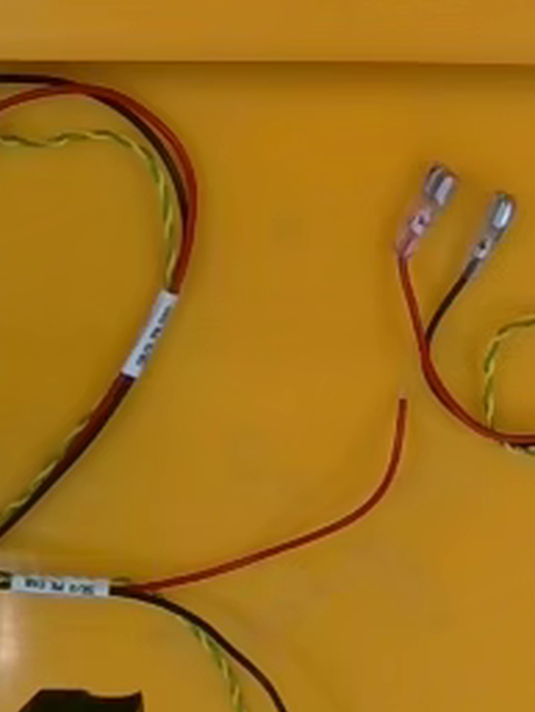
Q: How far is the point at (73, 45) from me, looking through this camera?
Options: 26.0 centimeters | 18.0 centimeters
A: 18.0 centimeters
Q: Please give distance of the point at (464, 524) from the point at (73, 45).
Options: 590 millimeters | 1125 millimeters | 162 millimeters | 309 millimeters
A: 162 millimeters
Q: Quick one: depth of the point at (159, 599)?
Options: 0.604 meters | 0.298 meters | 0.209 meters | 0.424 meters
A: 0.298 meters
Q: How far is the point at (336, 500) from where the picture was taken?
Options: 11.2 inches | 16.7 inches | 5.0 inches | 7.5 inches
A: 11.2 inches
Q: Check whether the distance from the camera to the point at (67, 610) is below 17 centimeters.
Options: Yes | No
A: No
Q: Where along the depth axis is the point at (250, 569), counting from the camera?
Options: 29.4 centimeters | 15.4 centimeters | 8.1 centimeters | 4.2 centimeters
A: 29.4 centimeters
